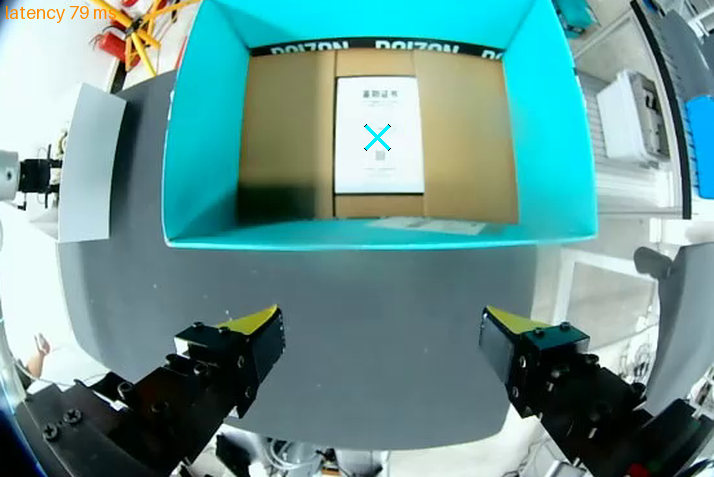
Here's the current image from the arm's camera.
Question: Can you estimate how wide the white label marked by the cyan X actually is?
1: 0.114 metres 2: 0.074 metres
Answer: 1

